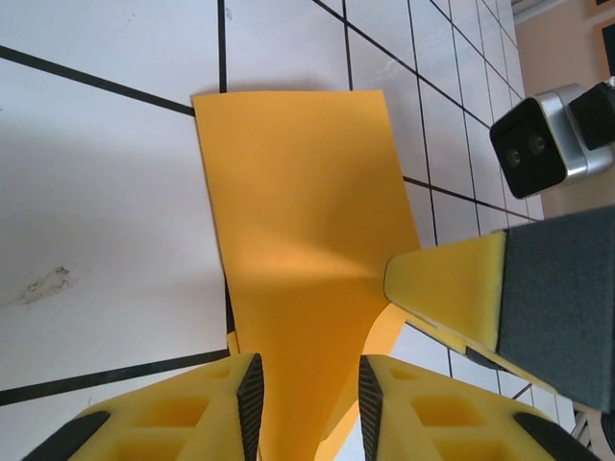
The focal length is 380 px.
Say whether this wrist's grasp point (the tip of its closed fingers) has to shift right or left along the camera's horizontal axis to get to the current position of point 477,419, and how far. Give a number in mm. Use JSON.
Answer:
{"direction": "right", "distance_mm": 27}

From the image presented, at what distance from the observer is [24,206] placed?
112mm

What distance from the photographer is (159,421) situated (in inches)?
2.74

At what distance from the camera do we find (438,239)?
1.017 ft

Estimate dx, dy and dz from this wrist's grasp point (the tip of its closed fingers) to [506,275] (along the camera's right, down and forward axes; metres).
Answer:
(0.056, -0.022, 0.014)

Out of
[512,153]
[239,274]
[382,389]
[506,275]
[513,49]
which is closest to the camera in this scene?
[382,389]

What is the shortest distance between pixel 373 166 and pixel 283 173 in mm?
44

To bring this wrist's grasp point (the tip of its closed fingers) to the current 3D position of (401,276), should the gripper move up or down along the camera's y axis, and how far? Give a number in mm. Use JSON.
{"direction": "up", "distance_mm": 19}

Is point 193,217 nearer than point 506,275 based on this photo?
No

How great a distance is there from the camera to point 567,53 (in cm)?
65.7

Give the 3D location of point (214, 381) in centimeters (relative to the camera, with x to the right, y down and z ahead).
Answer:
(-1.8, 3.0, 7.5)

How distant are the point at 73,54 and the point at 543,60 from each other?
31.12 inches

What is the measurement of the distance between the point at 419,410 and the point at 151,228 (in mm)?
109

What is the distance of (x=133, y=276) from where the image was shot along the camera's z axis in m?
0.132

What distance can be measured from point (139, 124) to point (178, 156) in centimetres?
1.8

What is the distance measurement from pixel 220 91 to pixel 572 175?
156mm

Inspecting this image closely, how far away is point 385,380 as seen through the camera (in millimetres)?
75

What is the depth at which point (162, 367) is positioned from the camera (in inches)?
5.29

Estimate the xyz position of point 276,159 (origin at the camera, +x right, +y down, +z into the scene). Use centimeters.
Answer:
(-1.3, -3.3, 17.3)

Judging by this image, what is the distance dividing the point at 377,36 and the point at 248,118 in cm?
16.9

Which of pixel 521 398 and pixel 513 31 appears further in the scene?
pixel 513 31

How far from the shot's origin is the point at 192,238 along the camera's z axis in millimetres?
150

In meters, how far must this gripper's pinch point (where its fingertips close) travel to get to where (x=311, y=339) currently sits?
0.070

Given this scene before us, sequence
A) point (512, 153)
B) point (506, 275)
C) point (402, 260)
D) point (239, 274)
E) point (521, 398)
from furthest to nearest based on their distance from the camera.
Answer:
point (521, 398)
point (512, 153)
point (239, 274)
point (402, 260)
point (506, 275)

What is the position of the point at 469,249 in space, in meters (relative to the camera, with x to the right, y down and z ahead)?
(0.050, 0.005, 0.115)

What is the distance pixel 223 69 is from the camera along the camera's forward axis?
17.3cm

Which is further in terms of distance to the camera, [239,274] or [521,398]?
[521,398]
